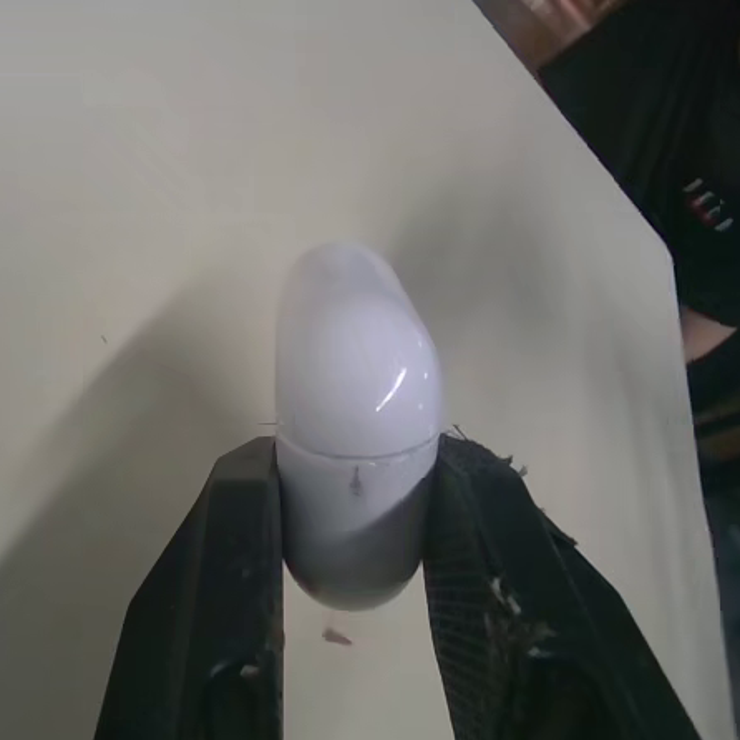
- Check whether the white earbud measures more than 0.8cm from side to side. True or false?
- True
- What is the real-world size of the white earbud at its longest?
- 4.7cm
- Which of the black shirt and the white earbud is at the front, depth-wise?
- The white earbud
